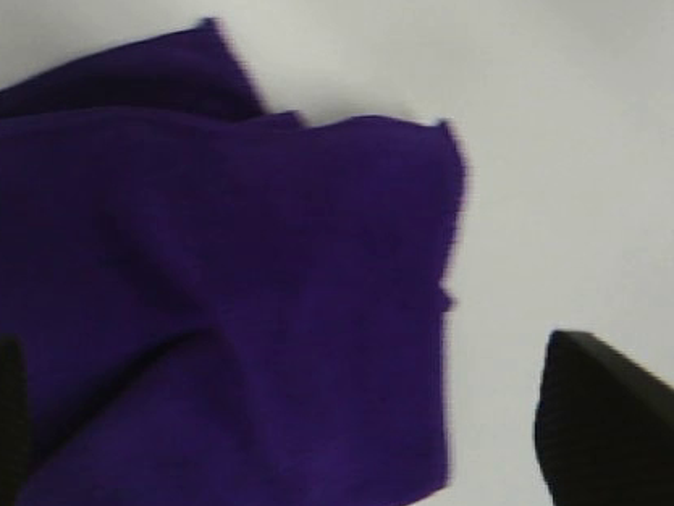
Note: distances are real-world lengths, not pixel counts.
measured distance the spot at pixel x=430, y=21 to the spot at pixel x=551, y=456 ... 21 cm.
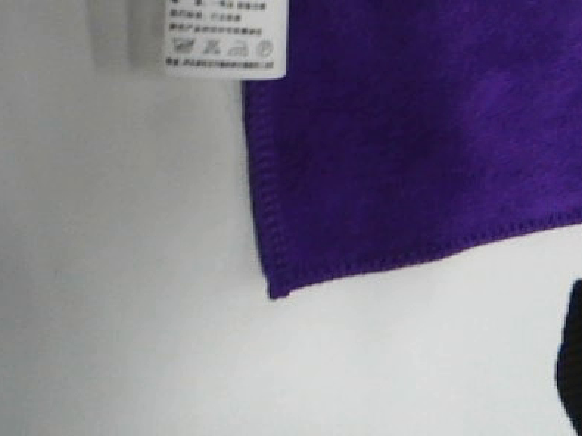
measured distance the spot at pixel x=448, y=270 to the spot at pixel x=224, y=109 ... 8 cm.
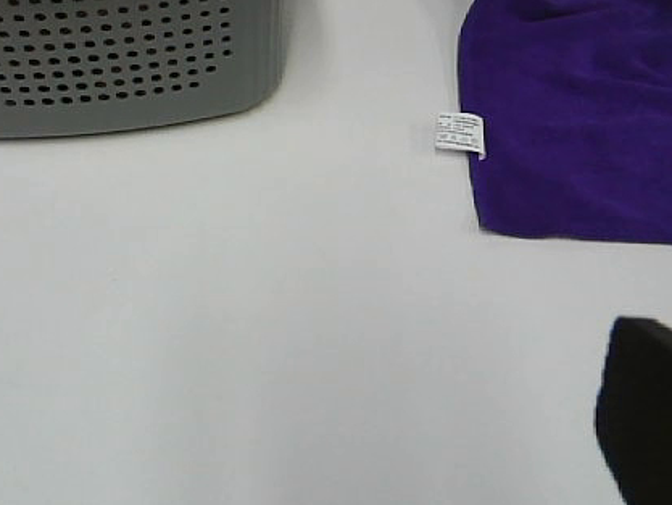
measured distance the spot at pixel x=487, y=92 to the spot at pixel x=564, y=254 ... 12 cm.
